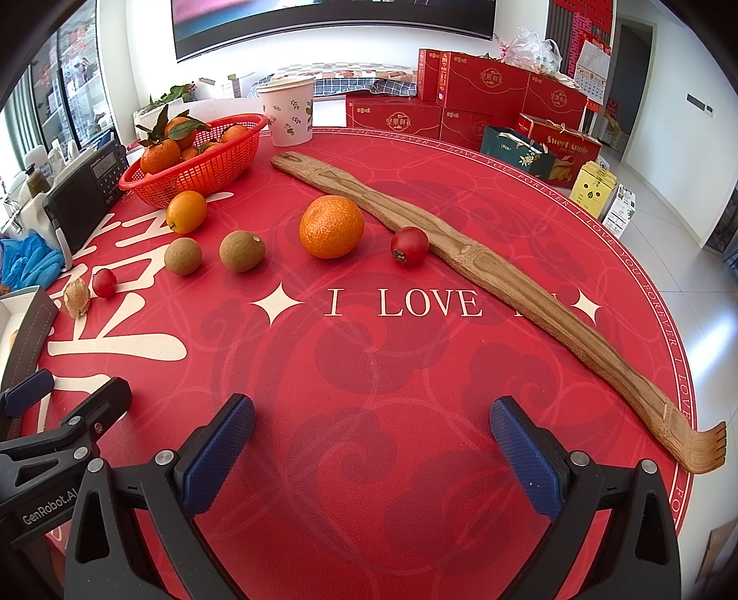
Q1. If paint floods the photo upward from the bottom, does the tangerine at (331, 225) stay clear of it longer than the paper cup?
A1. No

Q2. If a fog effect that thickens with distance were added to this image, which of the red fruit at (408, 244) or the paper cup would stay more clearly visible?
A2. The red fruit

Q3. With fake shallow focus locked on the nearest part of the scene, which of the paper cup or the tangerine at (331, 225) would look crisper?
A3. The tangerine

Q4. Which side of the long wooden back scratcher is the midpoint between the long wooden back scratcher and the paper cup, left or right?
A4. Left

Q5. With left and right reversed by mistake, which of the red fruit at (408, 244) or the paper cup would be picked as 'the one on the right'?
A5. The paper cup

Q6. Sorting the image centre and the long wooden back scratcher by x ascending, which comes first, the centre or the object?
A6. The centre

